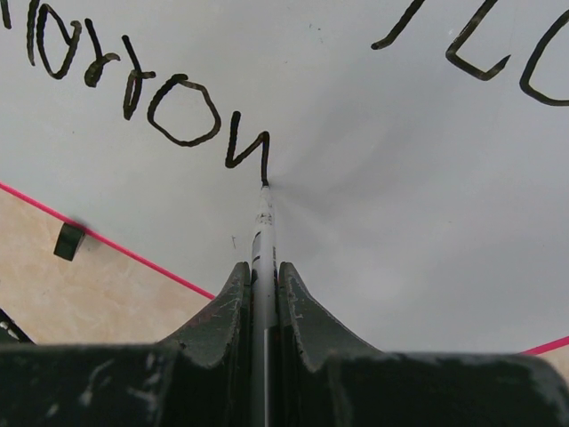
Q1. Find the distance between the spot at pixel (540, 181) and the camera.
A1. Its depth is about 6.0 in.

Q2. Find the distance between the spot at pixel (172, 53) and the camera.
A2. Its depth is about 6.2 in.

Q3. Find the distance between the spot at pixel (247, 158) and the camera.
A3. Its depth is about 7.3 in.

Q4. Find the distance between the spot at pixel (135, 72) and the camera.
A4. Its depth is about 6.6 in.

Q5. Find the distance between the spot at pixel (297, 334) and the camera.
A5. Its depth is about 3.0 in.

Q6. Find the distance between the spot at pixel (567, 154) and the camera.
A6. Its depth is about 5.6 in.

